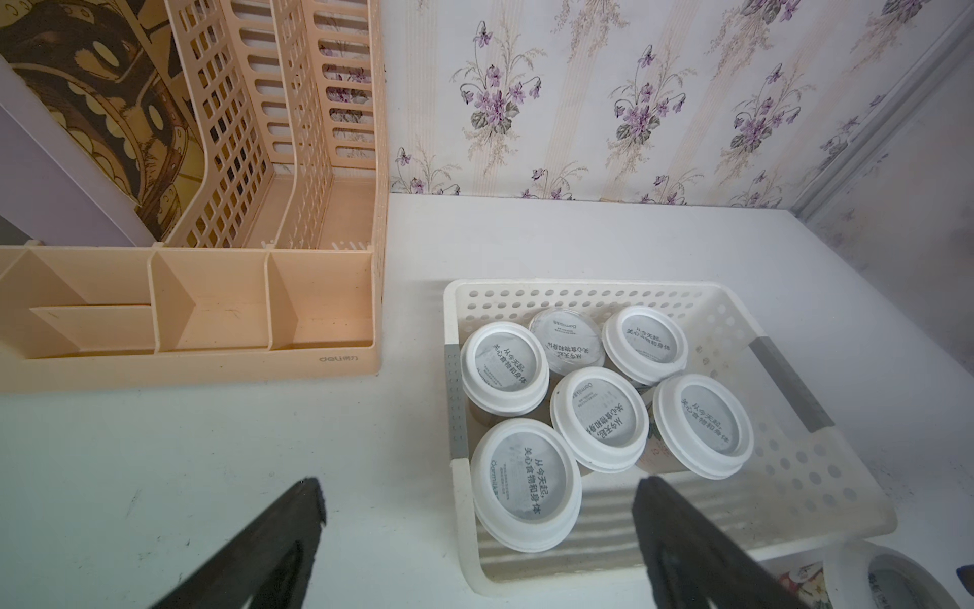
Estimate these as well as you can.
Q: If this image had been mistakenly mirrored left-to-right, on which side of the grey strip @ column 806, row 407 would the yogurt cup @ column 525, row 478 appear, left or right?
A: right
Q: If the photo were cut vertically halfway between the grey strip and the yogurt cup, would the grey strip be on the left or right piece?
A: right
